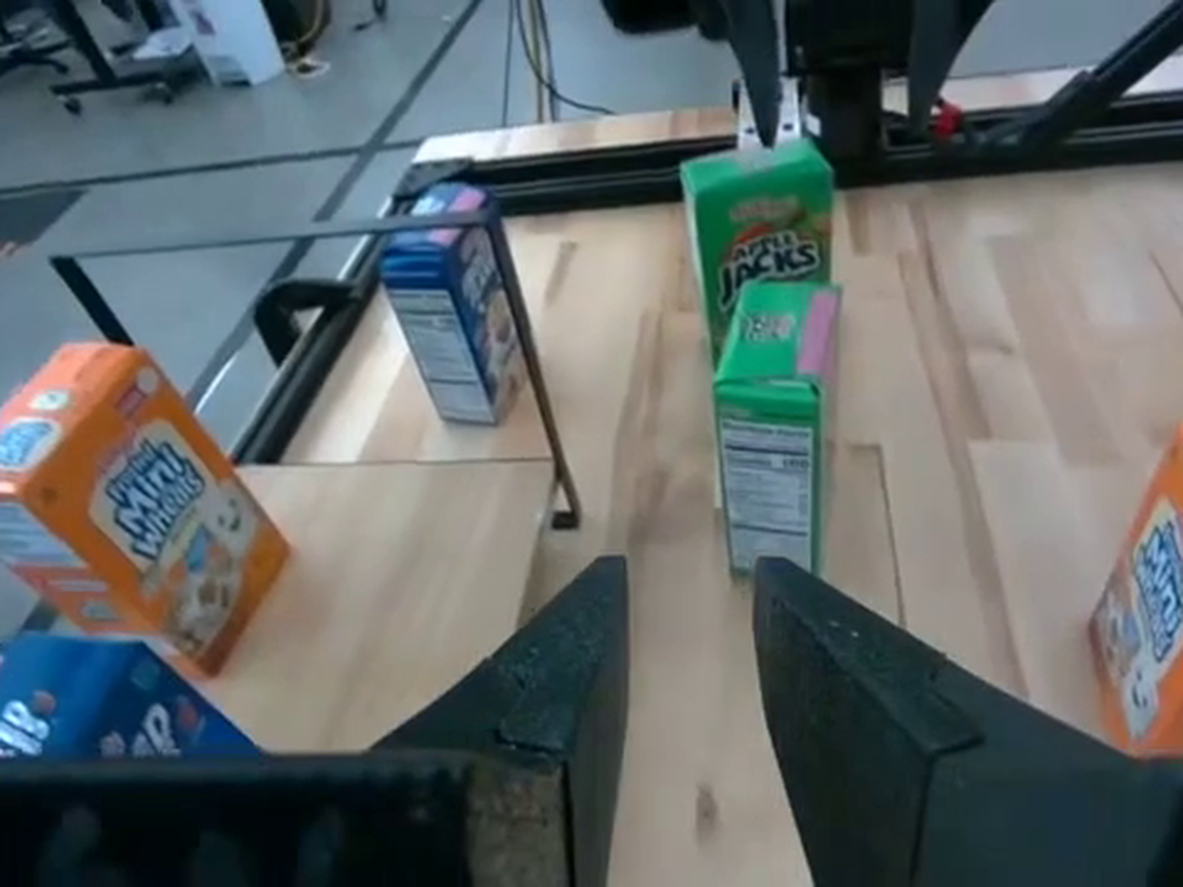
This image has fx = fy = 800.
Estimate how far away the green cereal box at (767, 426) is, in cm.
30.3
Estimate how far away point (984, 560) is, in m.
0.37
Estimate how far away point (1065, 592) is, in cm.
34.9
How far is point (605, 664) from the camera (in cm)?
7.5
